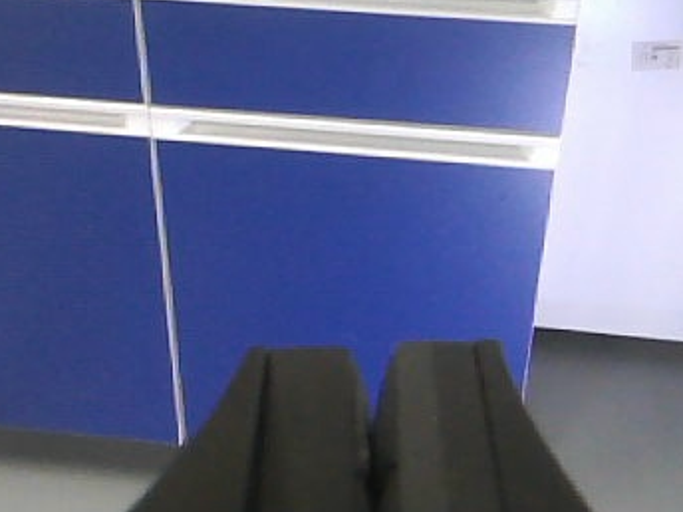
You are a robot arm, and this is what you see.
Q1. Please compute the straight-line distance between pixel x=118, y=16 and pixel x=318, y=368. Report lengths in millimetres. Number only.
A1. 827

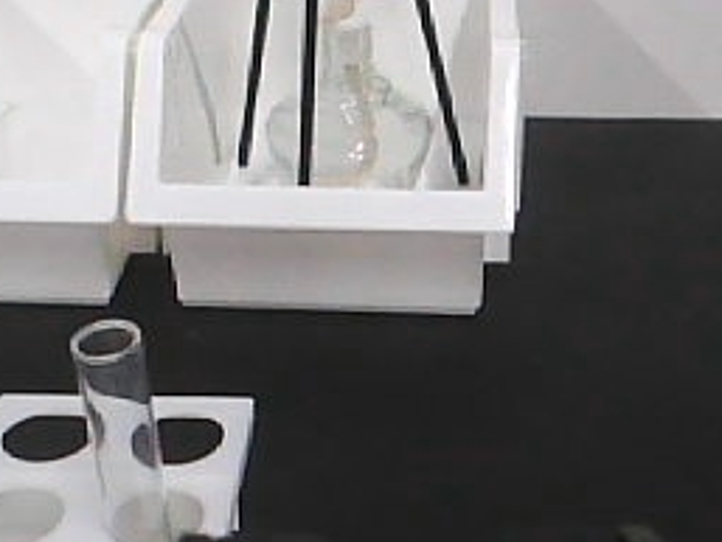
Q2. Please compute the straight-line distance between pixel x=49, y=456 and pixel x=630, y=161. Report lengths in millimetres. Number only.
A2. 431

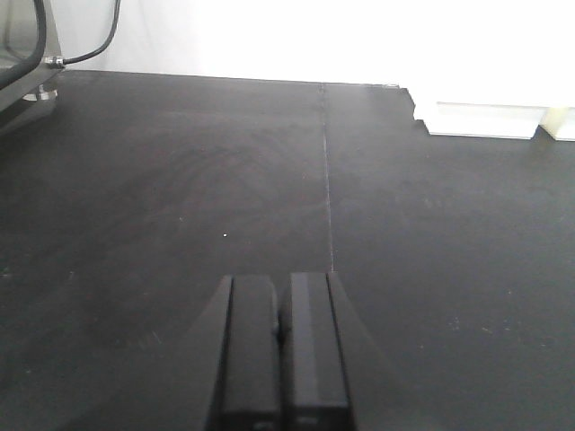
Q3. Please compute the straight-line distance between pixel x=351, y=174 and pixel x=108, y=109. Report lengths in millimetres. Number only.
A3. 362

